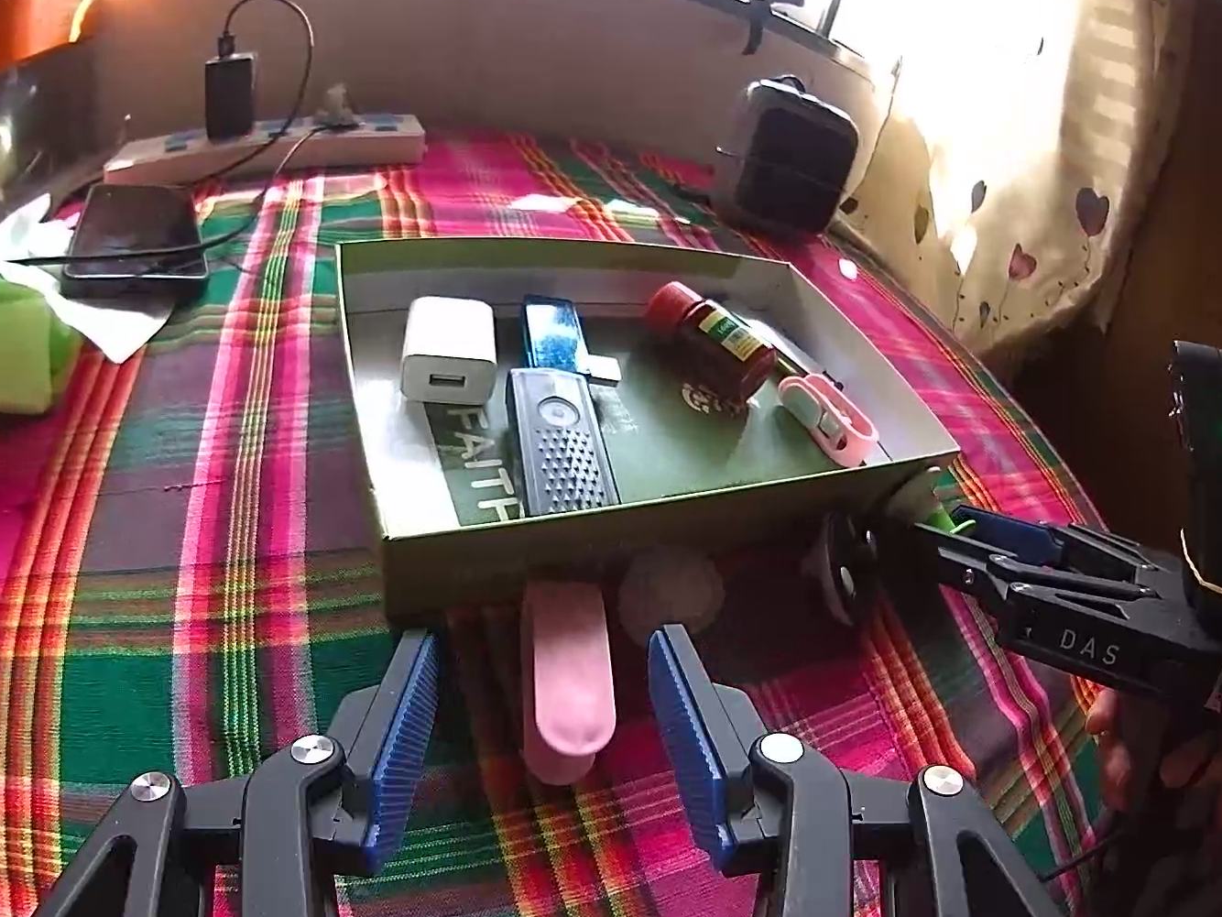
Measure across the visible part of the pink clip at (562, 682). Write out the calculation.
True span ~ 2.0 cm
Edges: (522, 683), (612, 682)
Span in pixels = sqrt((612 - 522)**2 + (683 - 682)**2) = 90 px
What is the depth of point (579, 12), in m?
0.412
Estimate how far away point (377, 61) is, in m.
0.413
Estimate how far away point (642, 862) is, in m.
0.114
